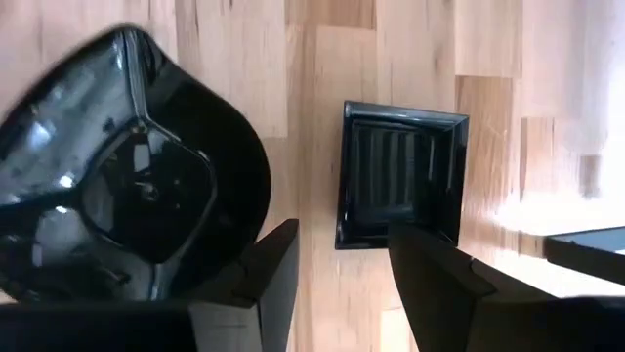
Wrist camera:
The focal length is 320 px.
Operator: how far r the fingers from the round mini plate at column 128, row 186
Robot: Around 8.1 cm, I'd say.
